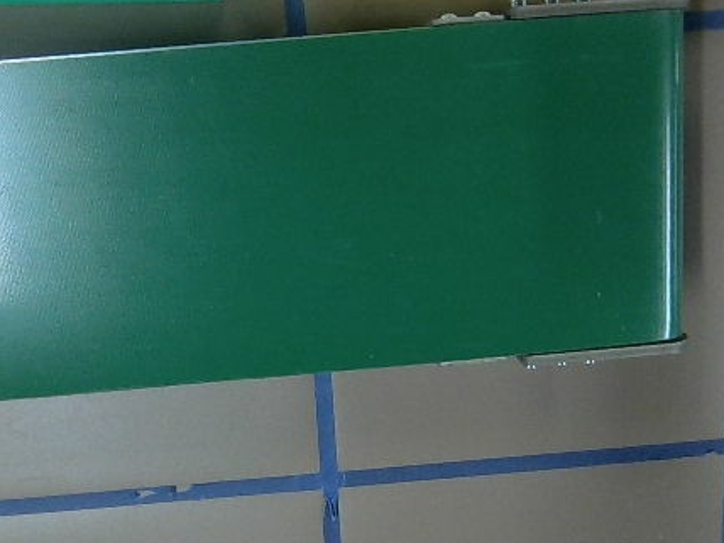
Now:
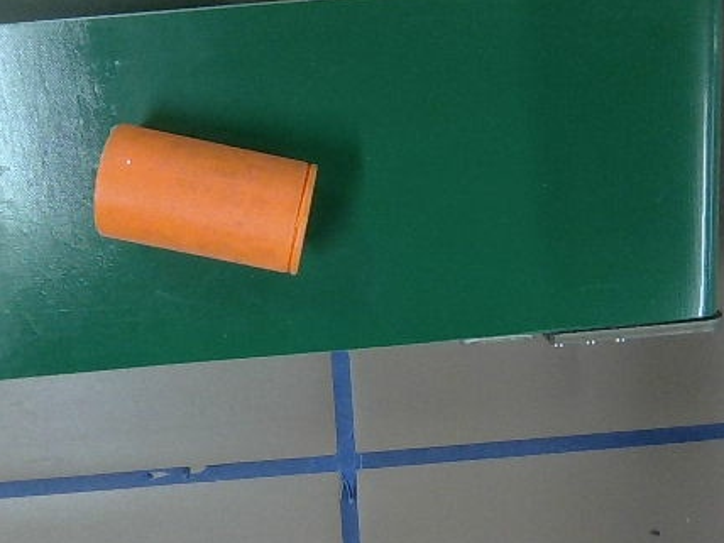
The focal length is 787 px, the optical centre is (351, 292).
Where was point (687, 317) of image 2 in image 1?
[655, 339]
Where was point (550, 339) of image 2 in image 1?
[523, 361]
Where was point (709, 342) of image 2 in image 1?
[677, 363]
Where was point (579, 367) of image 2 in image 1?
[553, 388]
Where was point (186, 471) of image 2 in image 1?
[173, 489]
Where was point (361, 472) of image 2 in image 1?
[343, 490]
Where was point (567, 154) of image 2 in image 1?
[537, 186]
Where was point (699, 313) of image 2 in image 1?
[666, 336]
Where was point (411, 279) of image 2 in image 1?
[390, 305]
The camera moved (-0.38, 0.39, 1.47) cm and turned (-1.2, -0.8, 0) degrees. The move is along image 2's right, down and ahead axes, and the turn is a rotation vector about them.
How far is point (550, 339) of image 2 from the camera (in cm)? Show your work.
Match in image 1: (523, 361)
Lens distortion: small
Corrected for the turn = (523, 361) rotated by (1.2, 0.8, 0) degrees = (534, 345)
Shift in x = 534 - 550 = -16 px
Pixels from centre = 534 - 351 = 183 px
Depth = (focal length × move right - pixels from centre × move ahead) / shift = (787 × (-0.38) - 183 × 1.47) / (-16) = (-299.06 - 269.01) / (-16) = -568.07 / (-16) = 35.5 cm
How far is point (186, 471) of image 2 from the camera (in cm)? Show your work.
Match in image 1: (173, 489)
Lens distortion: small
Corrected for the turn = (173, 489) rotated by (1.2, 0.8, 0) degrees = (185, 471)
Shift in x = 185 - 186 = -1 px, too small to triangulate
Estimated depth ≈ 43.9 cm
